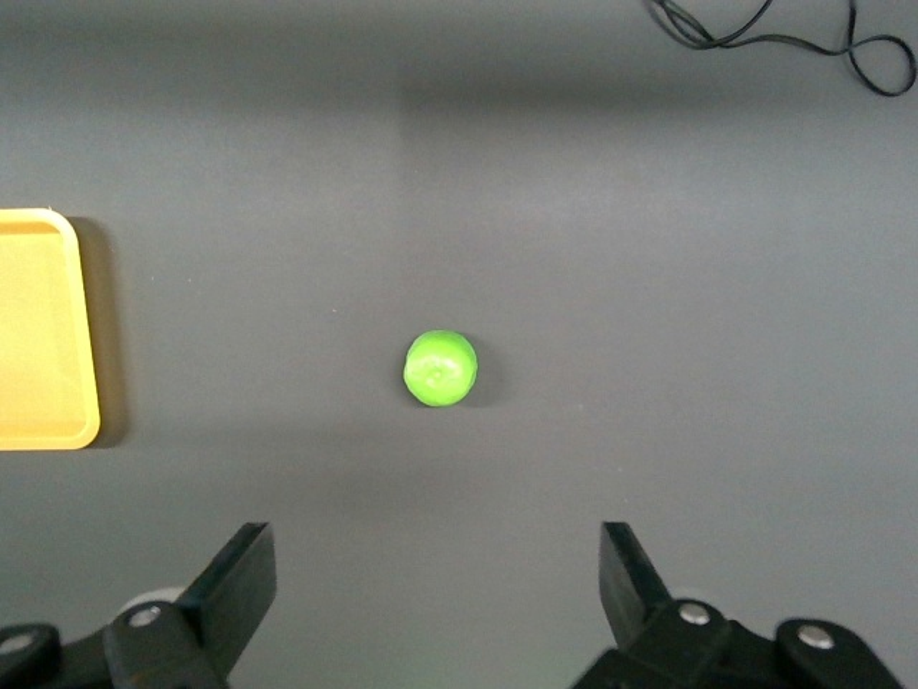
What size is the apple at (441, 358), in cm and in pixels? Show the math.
Physical size ≈ 7.8 cm
Endpoints: (441, 330), (441, 406)
Apparent size = 406 − 330 = 76 px
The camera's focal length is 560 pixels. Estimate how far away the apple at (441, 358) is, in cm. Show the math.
Depth = focal length × physical size / apparent size = 560 × 7.8 / 76 = 57.5 cm
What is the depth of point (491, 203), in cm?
59.2
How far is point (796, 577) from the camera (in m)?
0.641
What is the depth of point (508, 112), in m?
0.578
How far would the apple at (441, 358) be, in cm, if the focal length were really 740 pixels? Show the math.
Depth = focal length × physical size / apparent size = 740 × 7.8 / 76 = 75.9 cm
